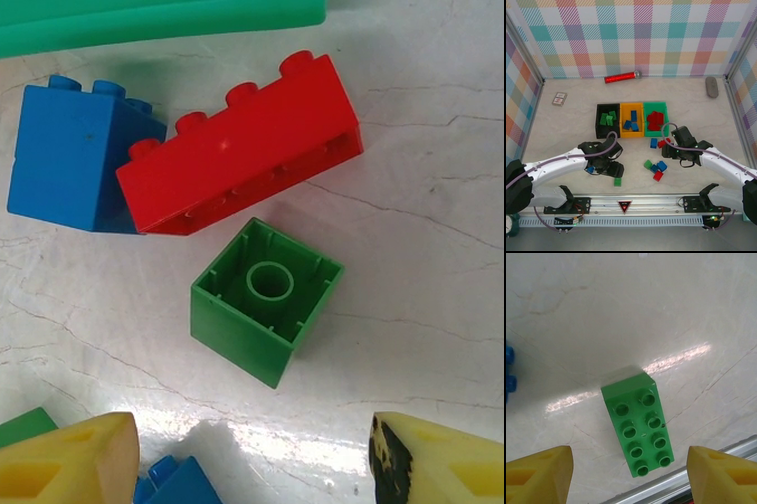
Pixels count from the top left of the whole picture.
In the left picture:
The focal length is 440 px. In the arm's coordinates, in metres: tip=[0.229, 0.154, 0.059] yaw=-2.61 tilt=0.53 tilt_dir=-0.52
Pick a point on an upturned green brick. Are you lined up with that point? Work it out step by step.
Upturned green brick: at (263, 296)
Going straight down, the gripper lands at: (296, 378)
Error right in the picture ≈ -0.004 m
Error up in the picture ≈ 0.028 m
Picture right, in the arm's axes = (cos(yaw), sin(yaw)) = (cos(-2.61), sin(-2.61)) = (-0.862, -0.507)
Picture up, in the arm's axes = (-sin(yaw), cos(yaw)) = (0.507, -0.862)
Move = error right * picture right + error up * picture up = -0.004 * (-0.862, -0.507) + 0.028 * (0.507, -0.862) = (0.018, -0.022) m
Target = tip + move = (0.229, 0.154) + (0.018, -0.022) = (0.247, 0.132) m
Length of the move = sqrt(0.018^2 + (-0.022)^2) = 0.028 m
Lined up (within 0.02 m)? 0.028 >= 0.02, so no
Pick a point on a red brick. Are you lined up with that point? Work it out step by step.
Red brick: at (240, 145)
Going straight down, the gripper lands at: (296, 378)
Error right in the picture ≈ -0.006 m
Error up in the picture ≈ 0.066 m
Picture right, in the arm's axes = (cos(yaw), sin(yaw)) = (cos(-2.61), sin(-2.61)) = (-0.862, -0.507)
Picture up, in the arm's axes = (-sin(yaw), cos(yaw)) = (0.507, -0.862)
Move = error right * picture right + error up * picture up = -0.006 * (-0.862, -0.507) + 0.066 * (0.507, -0.862) = (0.039, -0.054) m
Target = tip + move = (0.229, 0.154) + (0.039, -0.054) = (0.268, 0.100) m
Length of the move = sqrt(0.039^2 + (-0.054)^2) = 0.067 m
Lined up (within 0.02 m)? 0.067 >= 0.02, so no
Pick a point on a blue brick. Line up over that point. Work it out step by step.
Blue brick: at (79, 156)
Going straight down, the gripper lands at: (296, 378)
Error right in the picture ≈ -0.055 m
Error up in the picture ≈ 0.067 m
Picture right, in the arm's axes = (cos(yaw), sin(yaw)) = (cos(-2.61), sin(-2.61)) = (-0.862, -0.507)
Picture up, in the arm's axes = (-sin(yaw), cos(yaw)) = (0.507, -0.862)
Move = error right * picture right + error up * picture up = -0.055 * (-0.862, -0.507) + 0.067 * (0.507, -0.862) = (0.081, -0.030) m
Target = tip + move = (0.229, 0.154) + (0.081, -0.030) = (0.310, 0.124) m
Length of the move = sqrt(0.081^2 + (-0.030)^2) = 0.086 m
Lined up before the move (within 0.02 m)? 0.086 >= 0.02, so no
